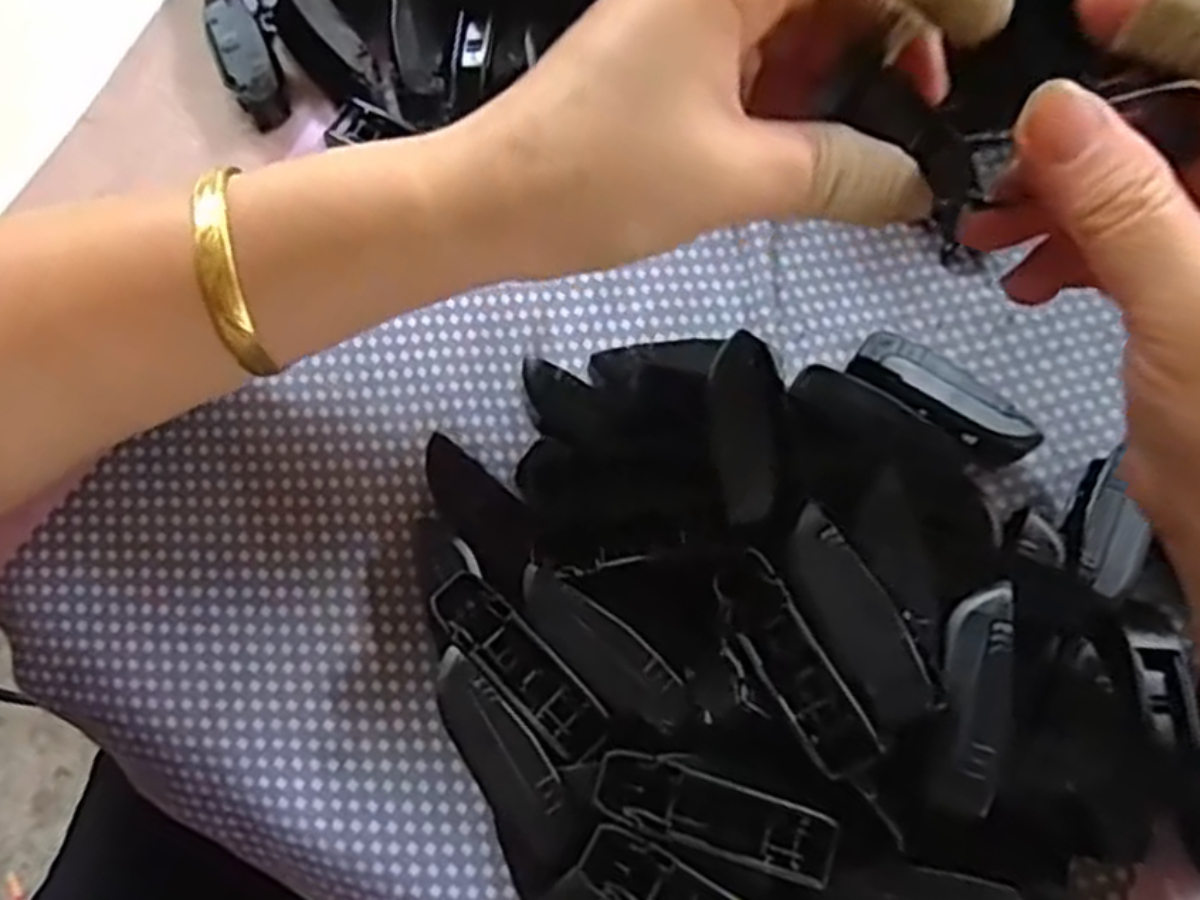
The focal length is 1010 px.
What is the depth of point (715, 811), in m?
0.23
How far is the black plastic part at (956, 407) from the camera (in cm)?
29.7
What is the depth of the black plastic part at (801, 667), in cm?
24.1
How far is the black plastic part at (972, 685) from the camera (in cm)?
23.5
